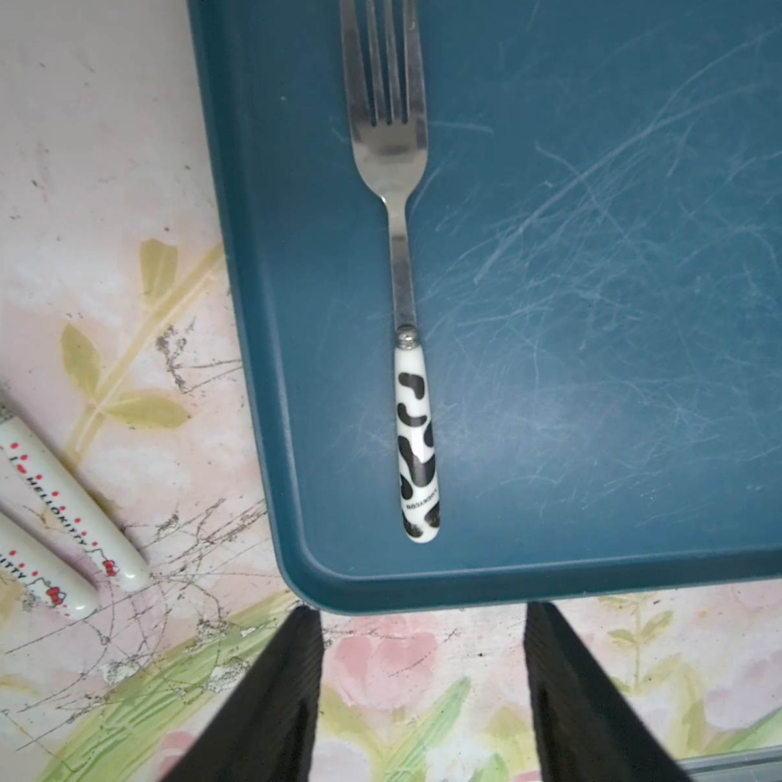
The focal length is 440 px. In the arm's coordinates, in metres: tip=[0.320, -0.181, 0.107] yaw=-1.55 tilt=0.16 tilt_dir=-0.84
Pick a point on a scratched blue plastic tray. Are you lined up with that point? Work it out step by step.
Scratched blue plastic tray: at (687, 272)
Where the gripper would land: (401, 448)
Error right in the picture ≈ 0.107 m
Error up in the picture ≈ 0.059 m
Picture right, in the arm's axes = (cos(yaw), sin(yaw)) = (cos(-1.55), sin(-1.55)) = (0.021, -1.000)
Picture up, in the arm's axes = (-sin(yaw), cos(yaw)) = (1.000, 0.021)
Move = error right × picture right + error up × picture up = 0.107 × (0.021, -1.000) + 0.059 × (1.000, 0.021) = (0.061, -0.106) m
New position = tip + move = (0.320, -0.181) + (0.061, -0.106) = (0.381, -0.287) m
Length of the move = √(0.061² + (-0.106)²) = 0.122 m
Lined up (within 0.02 m)? 0.122 ≥ 0.02, so no
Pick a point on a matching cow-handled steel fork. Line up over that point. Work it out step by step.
Matching cow-handled steel fork: at (400, 272)
Where the gripper would land: (401, 448)
Error right in the picture ≈ 0.001 m
Error up in the picture ≈ 0.061 m
Picture right, in the arm's axes = (cos(yaw), sin(yaw)) = (cos(-1.55), sin(-1.55)) = (0.021, -1.000)
Picture up, in the arm's axes = (-sin(yaw), cos(yaw)) = (1.000, 0.021)
Move = error right × picture right + error up × picture up = 0.001 × (0.021, -1.000) + 0.061 × (1.000, 0.021) = (0.061, 0.000) m
New position = tip + move = (0.320, -0.181) + (0.061, 0.000) = (0.381, -0.181) m
Length of the move = √(0.061² + 0.000²) = 0.061 m
Lined up before moving (within 0.02 m)? 0.061 ≥ 0.02, so no
